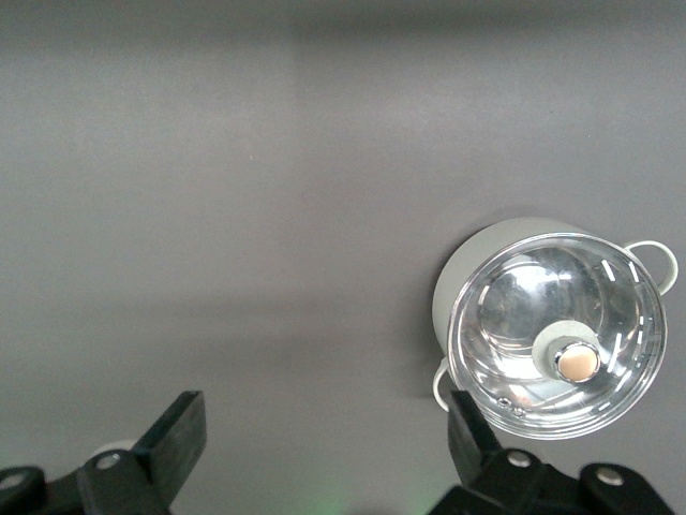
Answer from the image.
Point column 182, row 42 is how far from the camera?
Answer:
It's roughly 546 millimetres from the lens.
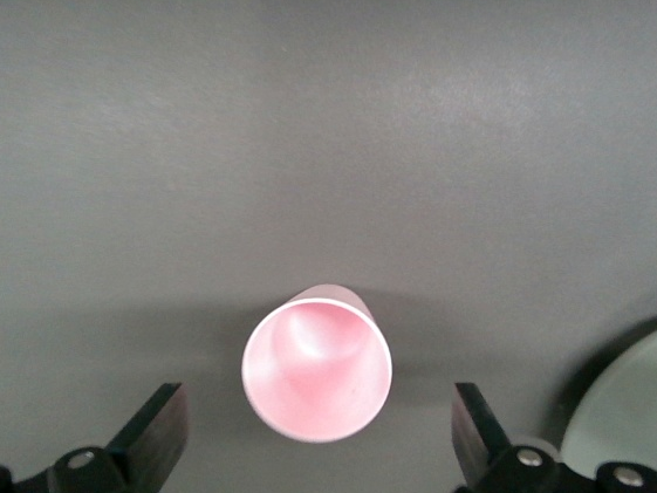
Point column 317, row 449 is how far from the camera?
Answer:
It's roughly 319 millimetres from the lens.
